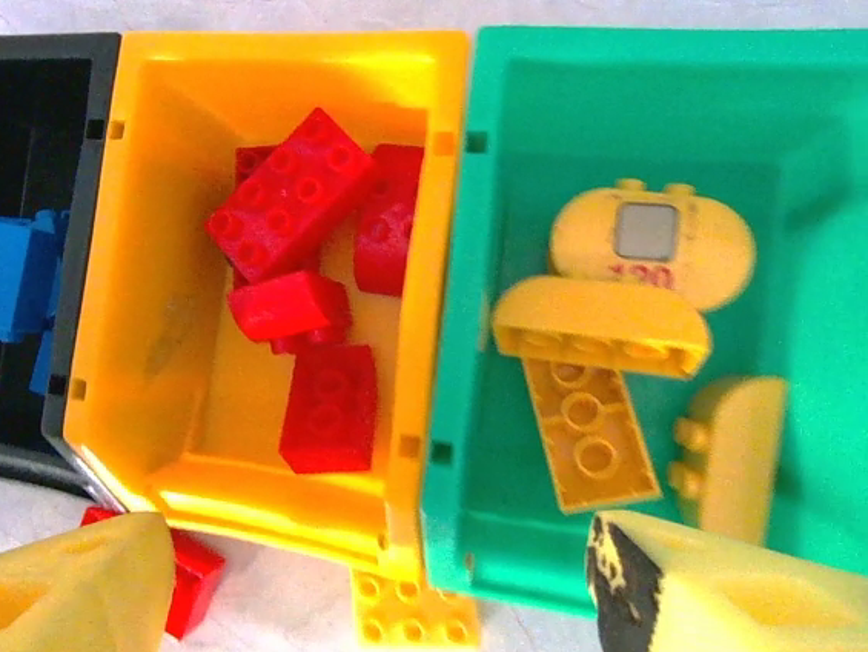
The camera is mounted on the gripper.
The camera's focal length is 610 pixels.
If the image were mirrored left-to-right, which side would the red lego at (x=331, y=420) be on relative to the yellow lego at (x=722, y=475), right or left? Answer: right
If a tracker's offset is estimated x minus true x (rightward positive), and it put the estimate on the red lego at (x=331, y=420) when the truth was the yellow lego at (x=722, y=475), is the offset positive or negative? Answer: negative
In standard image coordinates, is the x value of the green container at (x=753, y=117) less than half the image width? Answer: no
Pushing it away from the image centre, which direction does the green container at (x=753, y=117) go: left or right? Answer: right
